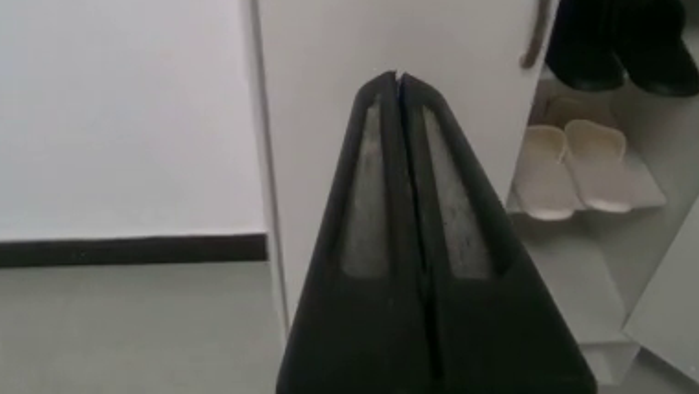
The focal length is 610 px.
1. Estimate the true distance between the white slipper near (595, 157) and the handle near (528, 63). [centimeters] Round it. Leave out the unit.
38
2. For my lab report, what is the width of the white slipper near (595, 157)? [centimeters] Round it. Leave out the unit.
8
3. depth from camera for the handle near (528, 63)
[centimeters] Round it. Leave out the unit.
55
4. please estimate depth for the white slipper near (595, 157)
[centimeters] Round it. Leave out the unit.
86
